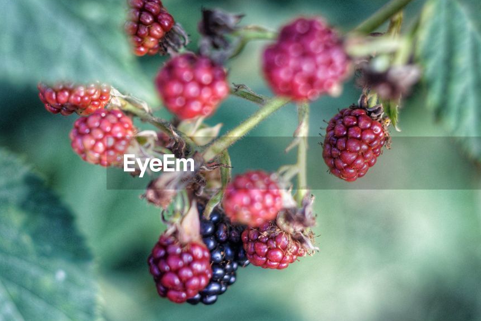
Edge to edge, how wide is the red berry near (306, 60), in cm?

~1.3 cm

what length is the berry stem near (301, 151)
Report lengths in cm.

~1.8 cm

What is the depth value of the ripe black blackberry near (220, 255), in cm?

~16.7 cm

